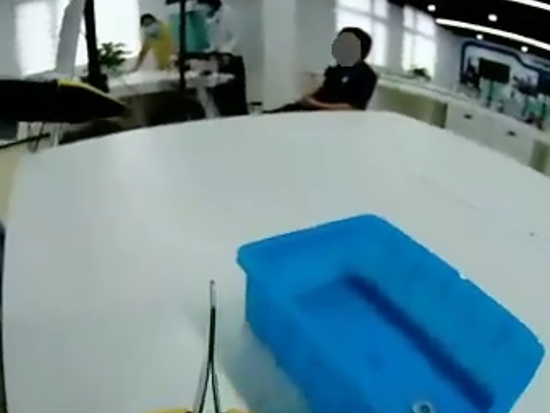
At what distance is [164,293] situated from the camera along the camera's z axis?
0.23m

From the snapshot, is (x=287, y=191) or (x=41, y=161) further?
(x=41, y=161)

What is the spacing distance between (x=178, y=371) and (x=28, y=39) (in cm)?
418.1

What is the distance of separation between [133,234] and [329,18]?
160.74 inches

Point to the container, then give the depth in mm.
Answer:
[393,349], 201 mm

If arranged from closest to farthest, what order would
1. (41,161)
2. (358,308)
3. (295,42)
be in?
(358,308)
(41,161)
(295,42)

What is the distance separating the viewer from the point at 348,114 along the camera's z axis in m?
1.01

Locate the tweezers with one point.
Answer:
(209, 355)

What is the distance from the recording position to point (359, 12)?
4.66 metres

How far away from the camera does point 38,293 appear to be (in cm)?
21.2

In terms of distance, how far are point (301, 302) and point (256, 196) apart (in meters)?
0.19

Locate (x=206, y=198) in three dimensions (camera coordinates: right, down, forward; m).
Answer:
(-0.078, -0.010, 0.387)

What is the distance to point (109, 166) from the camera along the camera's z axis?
1.556ft

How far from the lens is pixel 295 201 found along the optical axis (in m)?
0.40

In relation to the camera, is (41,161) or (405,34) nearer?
(41,161)

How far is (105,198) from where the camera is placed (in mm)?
370

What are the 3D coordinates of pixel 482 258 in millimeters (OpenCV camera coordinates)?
(229, 47, 320)

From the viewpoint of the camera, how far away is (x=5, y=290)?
208 mm

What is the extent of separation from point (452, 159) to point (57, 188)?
742 mm
